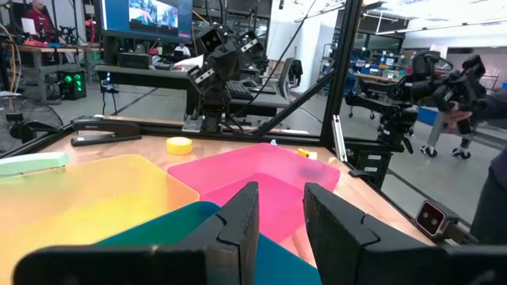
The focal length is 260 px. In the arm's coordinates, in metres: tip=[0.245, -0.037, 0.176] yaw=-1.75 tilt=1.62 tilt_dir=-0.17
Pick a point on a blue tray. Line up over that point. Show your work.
Blue tray: at (171, 229)
Where the gripper would land: below the image
Offset right in the image: about -0.093 m
Offset up in the image: about 0.150 m
Image right, in the arm's axes = (cos(yaw), sin(yaw)) = (cos(-1.75), sin(-1.75)) = (-0.178, -0.984)
Image up, in the arm's axes = (-sin(yaw), cos(yaw)) = (0.984, -0.178)
Move = offset right * image right + offset up * image up = -0.093 * (-0.178, -0.984) + 0.150 * (0.984, -0.178) = (0.164, 0.065) m
New position = tip + move = (0.245, -0.037) + (0.164, 0.065) = (0.409, 0.028) m
Distance to move = sqrt(0.164^2 + 0.065^2) = 0.176 m
Lined up to begin with (within 0.02 m)? 0.176 >= 0.02, so no
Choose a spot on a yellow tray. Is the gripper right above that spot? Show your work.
Yellow tray: at (87, 190)
Where the gripper would land: below the image
Offset right in the image: about -0.252 m
Offset up in the image: about 0.249 m
Image right, in the arm's axes = (cos(yaw), sin(yaw)) = (cos(-1.75), sin(-1.75)) = (-0.178, -0.984)
Image up, in the arm's axes = (-sin(yaw), cos(yaw)) = (0.984, -0.178)
Move = offset right * image right + offset up * image up = -0.252 * (-0.178, -0.984) + 0.249 * (0.984, -0.178) = (0.290, 0.204) m
New position = tip + move = (0.245, -0.037) + (0.290, 0.204) = (0.535, 0.167) m
Distance to move = sqrt(0.290^2 + 0.204^2) = 0.355 m
Lined up (within 0.02 m)? 0.355 >= 0.02, so no
